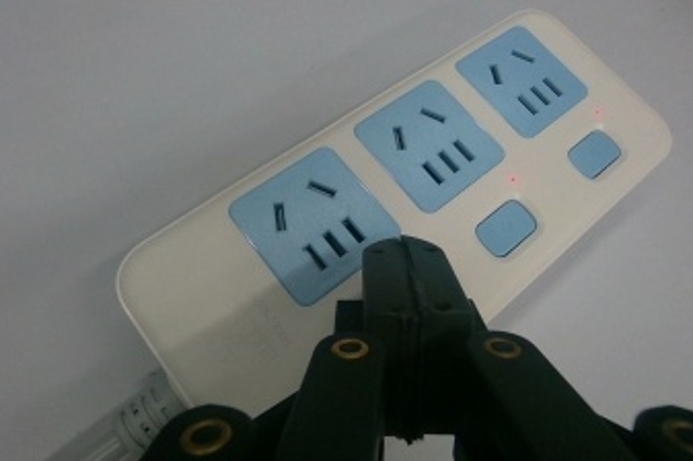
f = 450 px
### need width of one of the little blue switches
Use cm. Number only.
1.1

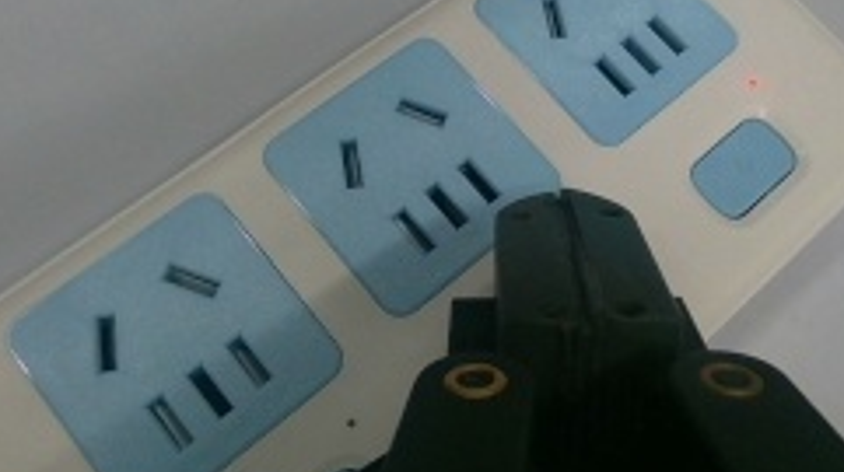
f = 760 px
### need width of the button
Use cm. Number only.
1.1

